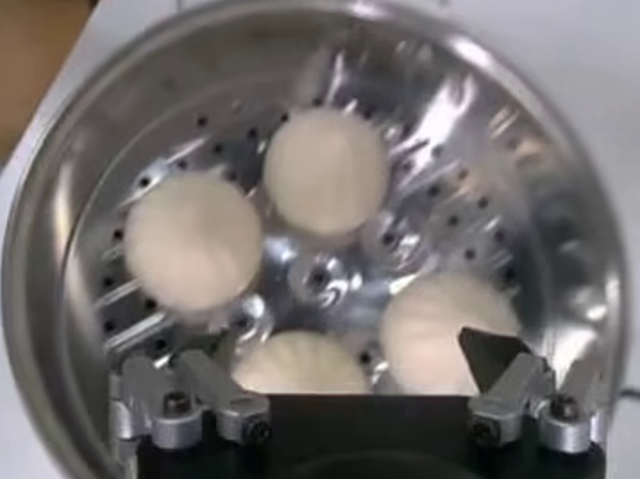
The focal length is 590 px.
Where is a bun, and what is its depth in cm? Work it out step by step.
Location: (326, 167)
Edge pixels: (267, 154), (386, 190)
Apparent size = √((386 − 267)² + (190 − 154)²) = 124 px
Real size ≈ 7.1 cm
Distance = focal length × real size ÷ apparent size = 590 × 7.1 ÷ 124 = 33.8 cm
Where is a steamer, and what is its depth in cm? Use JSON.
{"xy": [50, 227], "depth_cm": 29.7}
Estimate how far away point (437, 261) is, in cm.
35.3
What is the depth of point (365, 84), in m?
0.398
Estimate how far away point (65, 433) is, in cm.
23.7
